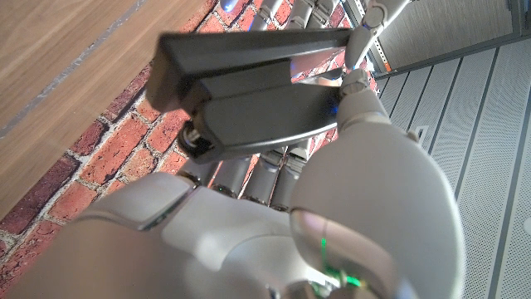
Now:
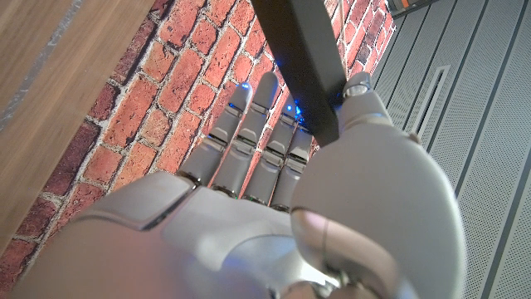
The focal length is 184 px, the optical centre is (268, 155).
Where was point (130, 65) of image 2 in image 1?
[124, 104]
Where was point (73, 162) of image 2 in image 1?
[40, 197]
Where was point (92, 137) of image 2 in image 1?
[68, 172]
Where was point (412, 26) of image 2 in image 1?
[394, 89]
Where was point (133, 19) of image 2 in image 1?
[137, 65]
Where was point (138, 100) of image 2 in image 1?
[126, 138]
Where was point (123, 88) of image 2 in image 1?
[112, 125]
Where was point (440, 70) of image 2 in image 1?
[420, 129]
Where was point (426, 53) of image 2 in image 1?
[406, 113]
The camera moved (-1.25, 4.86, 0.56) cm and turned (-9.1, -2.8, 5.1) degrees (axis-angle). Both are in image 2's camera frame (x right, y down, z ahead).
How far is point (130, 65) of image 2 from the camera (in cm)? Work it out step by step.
Same point in image 1: (124, 104)
Lens distortion: small, but non-square pixels can throw off triangulation
Depth ≈ 48.5 cm
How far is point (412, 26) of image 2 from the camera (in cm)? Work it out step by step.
Same point in image 1: (394, 89)
Lens distortion: small, but non-square pixels can throw off triangulation
Depth ≈ 169.3 cm
